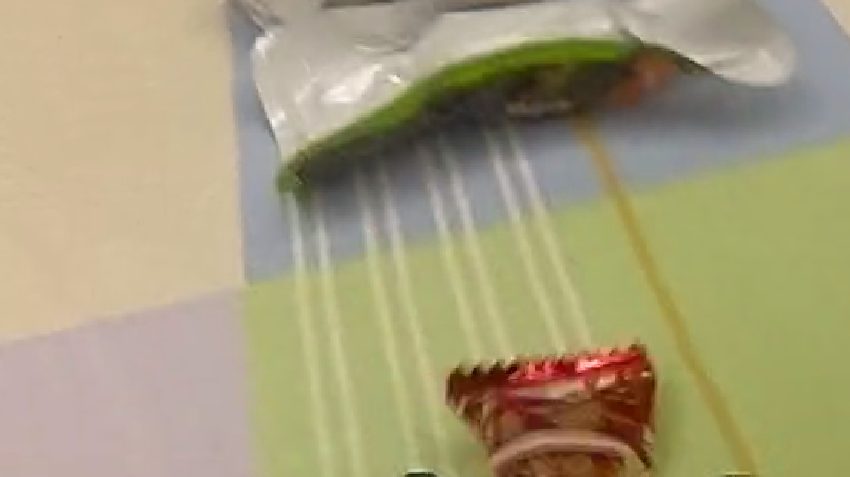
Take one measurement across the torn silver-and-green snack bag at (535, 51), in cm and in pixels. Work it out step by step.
Actual span ~ 10.9 cm
Opposite edges: (263, 104), (762, 8)
Apparent span = sqrt((762 - 263)**2 + (104 - 8)**2) = 508 px
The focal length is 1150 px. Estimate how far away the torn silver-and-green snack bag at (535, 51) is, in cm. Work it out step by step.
Distance = focal length * actual span / apparent span = 1150 * 10.9 / 508 = 24.7 cm
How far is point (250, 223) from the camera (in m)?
0.230
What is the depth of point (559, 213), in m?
0.229
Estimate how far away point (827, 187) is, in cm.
23.3
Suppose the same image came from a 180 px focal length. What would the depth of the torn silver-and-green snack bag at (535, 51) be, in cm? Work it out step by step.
Distance = focal length * actual span / apparent span = 180 * 10.9 / 508 = 3.9 cm
